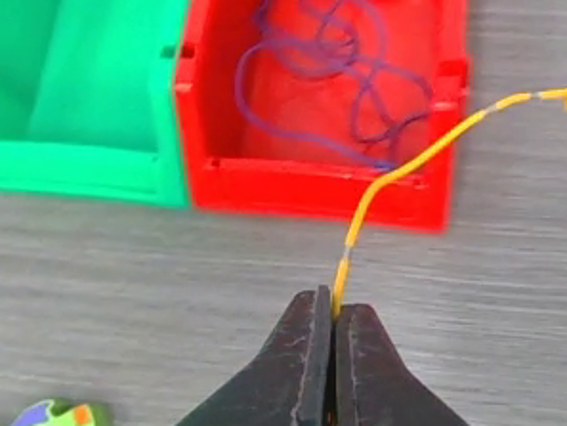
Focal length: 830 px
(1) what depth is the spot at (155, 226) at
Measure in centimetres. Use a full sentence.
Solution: The spot at (155, 226) has a depth from the camera of 43.0 centimetres.
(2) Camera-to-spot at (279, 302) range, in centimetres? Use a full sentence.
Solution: Relative to the camera, the spot at (279, 302) sits at a depth of 40.5 centimetres.
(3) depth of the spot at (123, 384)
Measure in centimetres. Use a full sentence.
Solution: From where the picture was taken, the spot at (123, 384) is about 41.0 centimetres away.
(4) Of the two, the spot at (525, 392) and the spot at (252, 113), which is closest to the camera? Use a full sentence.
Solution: For the spot at (525, 392) versus the spot at (252, 113), closer to the camera is the spot at (525, 392).
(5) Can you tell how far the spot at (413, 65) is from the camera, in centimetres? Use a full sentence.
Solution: The camera's distance to the spot at (413, 65) comes out to 42.1 centimetres.
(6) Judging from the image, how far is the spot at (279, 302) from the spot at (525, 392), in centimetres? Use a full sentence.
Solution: Going straight from the spot at (279, 302) to the spot at (525, 392) covers 12.4 centimetres.
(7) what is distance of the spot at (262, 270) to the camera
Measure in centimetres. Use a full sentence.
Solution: Along the camera's viewing axis, the spot at (262, 270) is 41.1 centimetres out.
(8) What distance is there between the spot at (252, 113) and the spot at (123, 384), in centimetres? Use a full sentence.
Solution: Going straight from the spot at (252, 113) to the spot at (123, 384) covers 15.1 centimetres.
